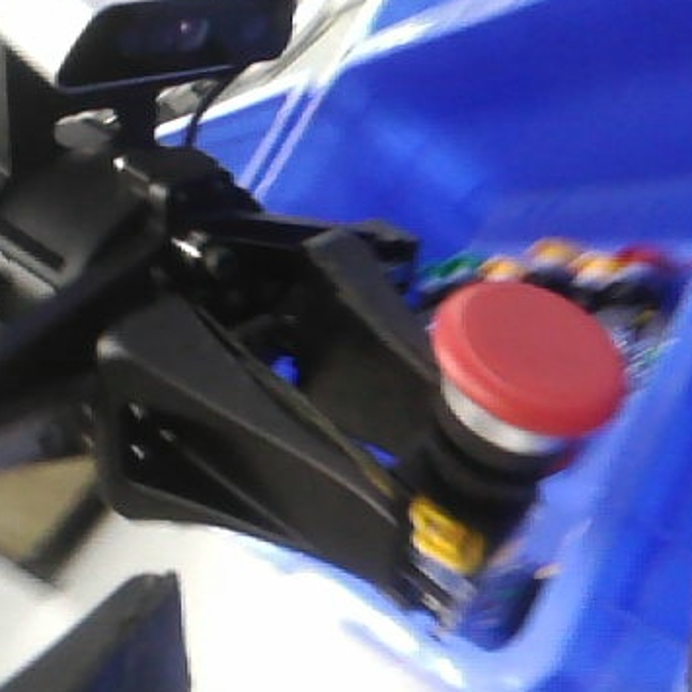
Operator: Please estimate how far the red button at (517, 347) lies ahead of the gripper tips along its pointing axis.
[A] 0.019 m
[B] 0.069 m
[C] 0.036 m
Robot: [B]
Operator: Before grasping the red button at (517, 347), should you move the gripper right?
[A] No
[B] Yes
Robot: [B]
